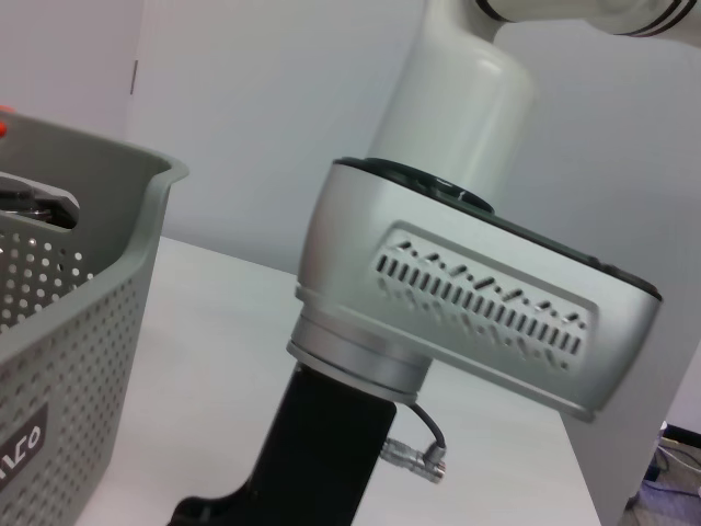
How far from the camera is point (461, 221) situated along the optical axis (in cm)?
23.8

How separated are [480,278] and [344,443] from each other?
0.276ft

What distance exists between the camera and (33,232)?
0.42m

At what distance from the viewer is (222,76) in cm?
85.9

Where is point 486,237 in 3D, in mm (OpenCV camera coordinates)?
(51, -11, 238)

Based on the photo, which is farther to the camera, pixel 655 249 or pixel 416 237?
pixel 655 249

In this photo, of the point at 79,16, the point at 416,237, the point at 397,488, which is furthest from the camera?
the point at 79,16

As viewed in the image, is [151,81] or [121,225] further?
[151,81]

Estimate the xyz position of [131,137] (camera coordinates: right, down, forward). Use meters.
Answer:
(-0.281, -0.173, 0.893)

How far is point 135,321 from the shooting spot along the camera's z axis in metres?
0.37

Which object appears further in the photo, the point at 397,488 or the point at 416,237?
the point at 397,488

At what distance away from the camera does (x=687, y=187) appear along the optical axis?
82.4 cm

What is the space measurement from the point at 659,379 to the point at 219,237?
2.043 ft

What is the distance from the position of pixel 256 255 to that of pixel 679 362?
58.1cm

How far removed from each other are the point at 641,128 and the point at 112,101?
0.66 m

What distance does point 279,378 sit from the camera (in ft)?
1.97

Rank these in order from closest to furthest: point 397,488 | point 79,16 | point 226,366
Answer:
point 397,488, point 226,366, point 79,16

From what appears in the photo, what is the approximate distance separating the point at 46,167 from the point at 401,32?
0.54 meters

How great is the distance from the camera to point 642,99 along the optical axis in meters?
0.81

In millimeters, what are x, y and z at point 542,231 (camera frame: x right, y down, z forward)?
(257, -46, 865)

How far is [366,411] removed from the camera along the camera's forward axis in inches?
10.21

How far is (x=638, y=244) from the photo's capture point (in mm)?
851

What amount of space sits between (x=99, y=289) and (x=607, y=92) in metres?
0.71
